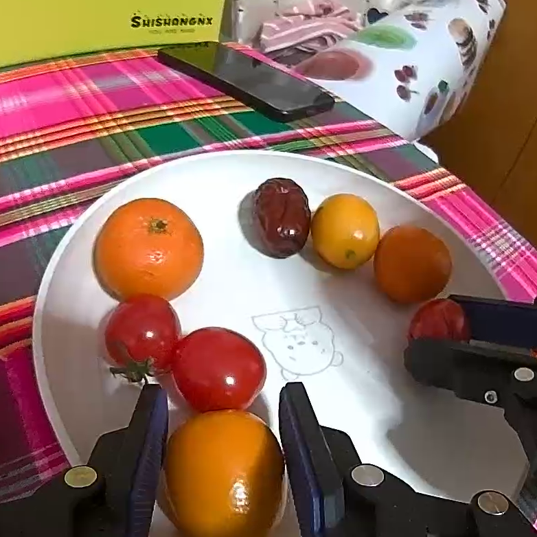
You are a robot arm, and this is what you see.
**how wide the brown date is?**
2.5cm.

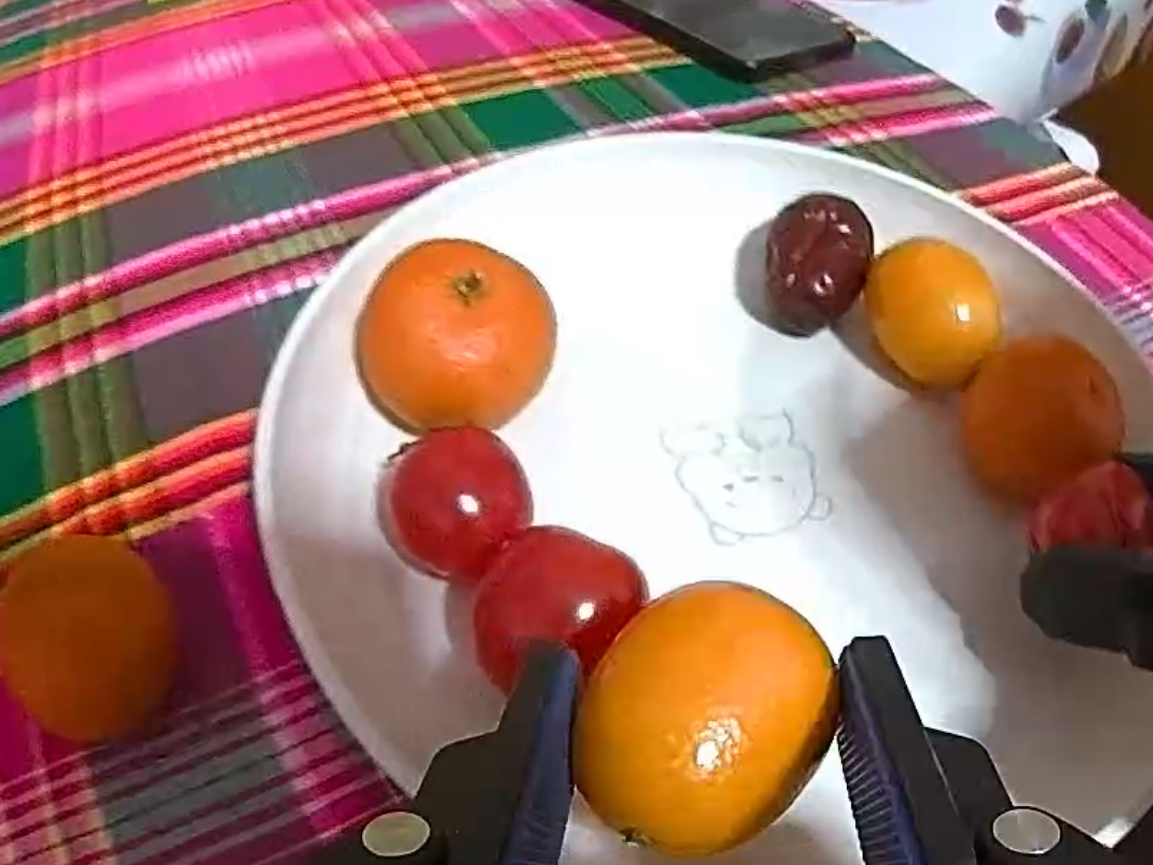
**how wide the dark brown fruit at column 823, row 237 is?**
2.5cm.

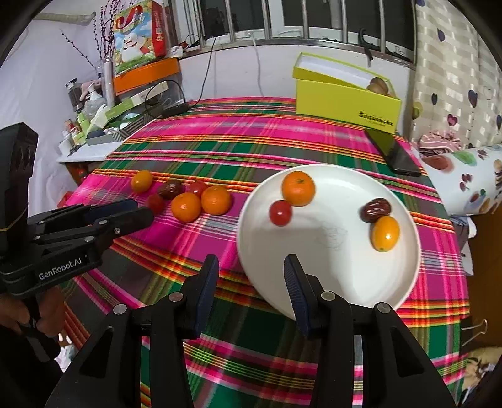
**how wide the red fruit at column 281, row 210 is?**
2.4cm.

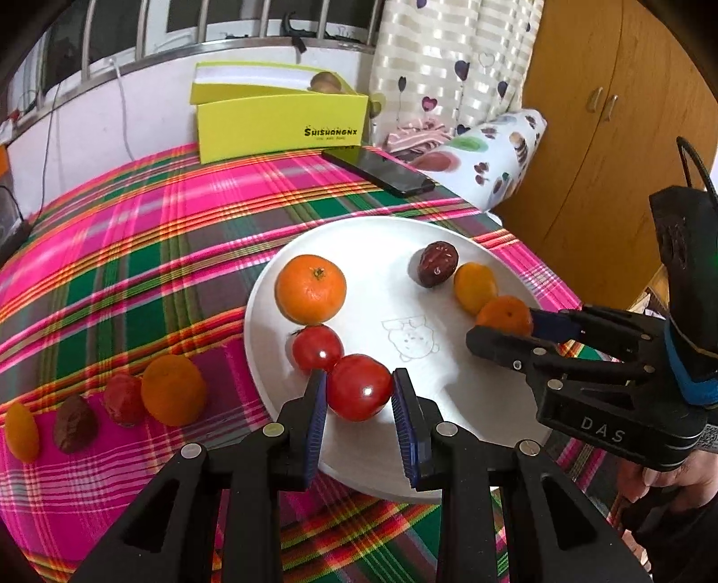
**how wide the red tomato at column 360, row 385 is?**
2.6cm.

